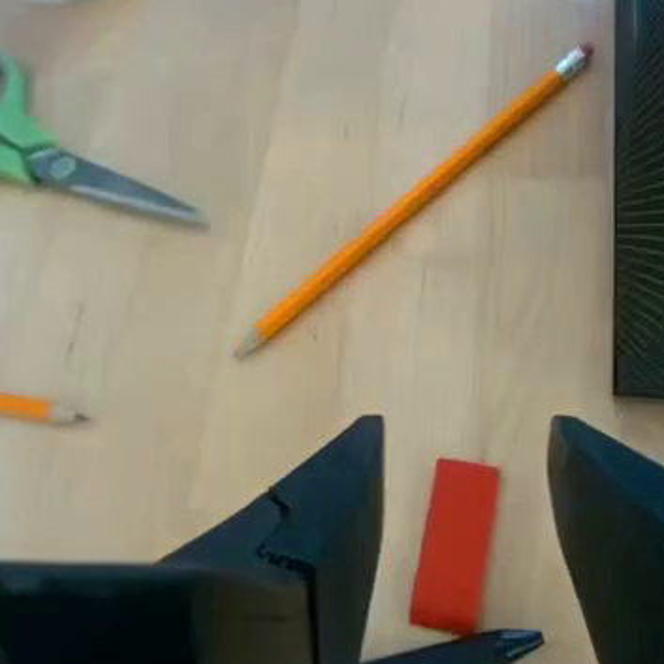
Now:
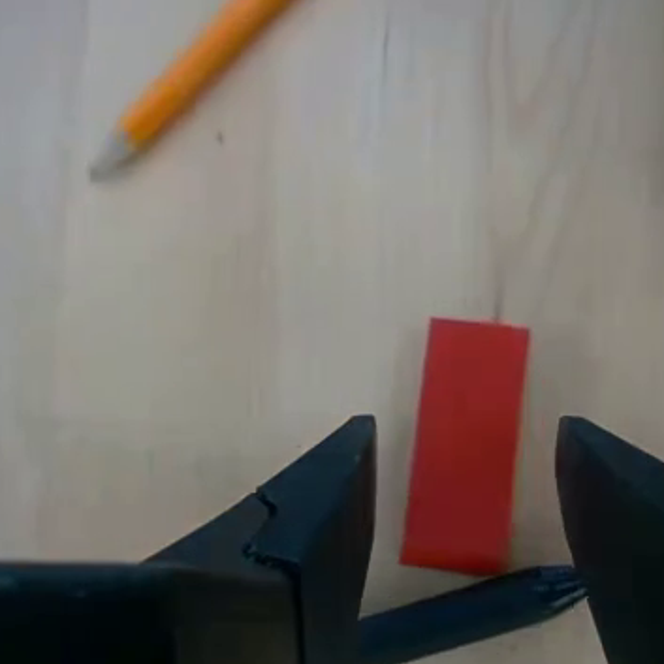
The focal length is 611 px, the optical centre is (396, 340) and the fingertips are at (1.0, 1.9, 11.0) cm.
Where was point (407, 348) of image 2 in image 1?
[421, 480]
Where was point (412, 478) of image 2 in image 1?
[418, 562]
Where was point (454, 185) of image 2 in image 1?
[458, 376]
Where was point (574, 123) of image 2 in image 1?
[536, 340]
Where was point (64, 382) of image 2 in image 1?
[202, 489]
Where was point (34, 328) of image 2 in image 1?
[188, 451]
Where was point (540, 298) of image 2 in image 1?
[509, 453]
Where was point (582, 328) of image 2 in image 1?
[534, 474]
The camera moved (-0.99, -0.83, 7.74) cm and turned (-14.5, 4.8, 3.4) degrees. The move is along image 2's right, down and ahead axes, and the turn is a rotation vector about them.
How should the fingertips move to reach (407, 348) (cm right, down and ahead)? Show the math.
Same point in image 1: (421, 480)
Lens distortion: small
Without the rotation = (421, 480) rotated by (14.5, -4.8, -3.4) degrees = (373, 323)
Disparity in x = 373 - 407 = -34 px
Pixels from centre = 373 - 396 = -23 px
Depth = (focal length × move right - pixels from centre × move ahead) / disparity = (611 × (-0.99) - (-23) × 7.74) / (-34) = (-604.89 - (-178.02)) / (-34) = -426.87 / (-34) = 12.6 cm
Right of the camera = (x - centre x) × depth / focal length = (407 - 396) × 12.6 / 611 = 0.2 cm
Down from the camera = (y - centre y) × depth / focal length = (348 - 340) × 12.6 / 611 = 0.2 cm
From the fingertips = (right, down, depth) - fingertips = (0.2, 0.2, 12.6) - (1.0, 1.9, 11.0) = (-0.8, -1.7, 1.6) cm
Between the fingers? no
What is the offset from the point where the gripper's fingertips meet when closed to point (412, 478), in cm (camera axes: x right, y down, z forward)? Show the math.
Same point in image 1: (418, 562)
Lens distortion: small
Without the rotation = (418, 562) rotated by (14.5, -4.8, -3.4) degrees = (375, 398)
Disparity in y = 398 - 478 = -80 px
Pixels from centre = 398 - 340 = 58 px
Depth = (focal length × move down - pixels from centre × move ahead) / disparity = (611 × (-0.83) - 58 × 7.74) / (-80) = (-507.13 - 448.92) / (-80) = -956.05 / (-80) = 12.0 cm
Right of the camera = (x - centre x) × depth / focal length = (412 - 396) × 12.0 / 611 = 0.3 cm
Down from the camera = (y - centre y) × depth / focal length = (478 - 340) × 12.0 / 611 = 2.7 cm
From the fingertips = (right, down, depth) - fingertips = (0.3, 2.7, 12.0) - (1.0, 1.9, 11.0) = (-0.7, 0.8, 1.0) cm
Between the fingers? maybe
